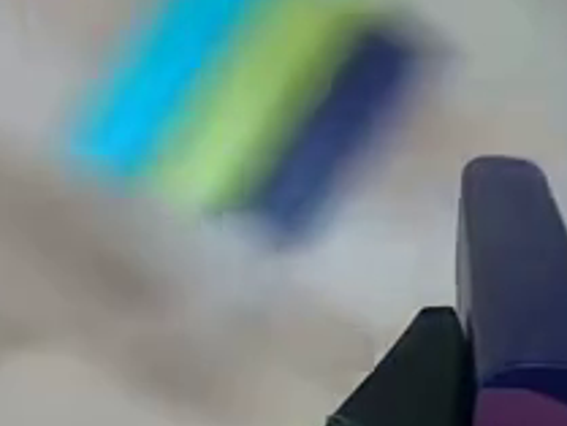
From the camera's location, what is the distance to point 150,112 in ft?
0.919

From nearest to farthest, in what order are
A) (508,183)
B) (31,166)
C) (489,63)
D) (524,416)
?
1. (524,416)
2. (508,183)
3. (489,63)
4. (31,166)

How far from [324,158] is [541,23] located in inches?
3.11

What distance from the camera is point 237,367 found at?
296 millimetres

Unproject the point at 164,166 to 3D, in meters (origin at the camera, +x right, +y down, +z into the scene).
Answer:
(-0.035, -0.014, 0.283)

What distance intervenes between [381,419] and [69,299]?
234 mm

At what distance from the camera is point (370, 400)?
7.9cm

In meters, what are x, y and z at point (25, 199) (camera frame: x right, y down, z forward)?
(-0.077, -0.004, 0.291)

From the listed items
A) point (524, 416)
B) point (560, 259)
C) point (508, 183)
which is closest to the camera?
point (524, 416)

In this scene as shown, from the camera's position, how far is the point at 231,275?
0.289m

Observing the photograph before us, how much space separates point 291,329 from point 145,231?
2.18 inches

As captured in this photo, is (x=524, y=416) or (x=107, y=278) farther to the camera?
(x=107, y=278)

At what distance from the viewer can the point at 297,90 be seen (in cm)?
27.2

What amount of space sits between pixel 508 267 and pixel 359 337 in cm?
19.2

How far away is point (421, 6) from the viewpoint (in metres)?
0.264

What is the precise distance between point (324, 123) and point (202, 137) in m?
0.038

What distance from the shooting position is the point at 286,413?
29.8cm

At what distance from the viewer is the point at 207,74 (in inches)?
10.84

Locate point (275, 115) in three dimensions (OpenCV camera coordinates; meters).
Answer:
(-0.001, -0.030, 0.274)

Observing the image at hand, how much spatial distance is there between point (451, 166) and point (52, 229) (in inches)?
4.93

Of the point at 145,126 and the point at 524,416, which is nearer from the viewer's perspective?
the point at 524,416

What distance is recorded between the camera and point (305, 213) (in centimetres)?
28.2
